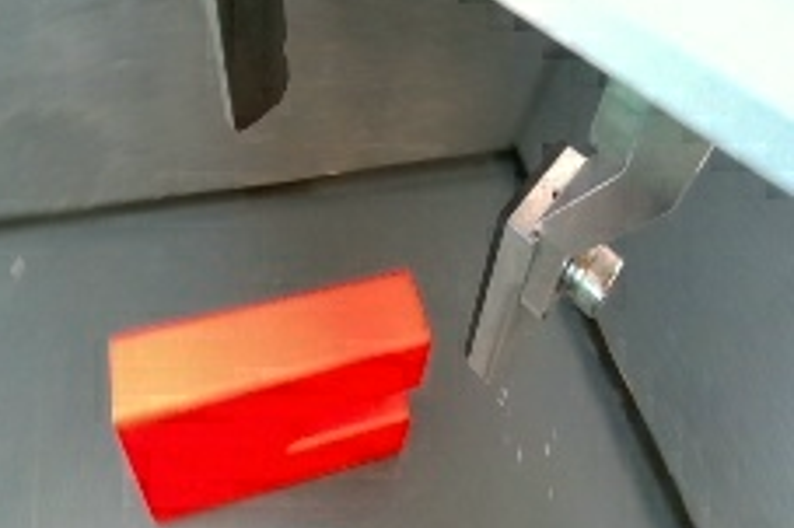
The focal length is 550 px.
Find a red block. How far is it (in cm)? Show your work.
Position in the image: (243, 403)
Edges: (119, 432), (426, 362)
Apparent size = √((426 − 119)² + (432 − 362)²) = 315 px
Actual size ≈ 9.9 cm
Distance from the camera = focal length × actual size ÷ apparent size = 550 × 9.9 ÷ 315 = 17.3 cm
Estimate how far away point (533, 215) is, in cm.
11.5
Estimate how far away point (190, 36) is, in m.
0.265
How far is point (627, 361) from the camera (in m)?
0.241
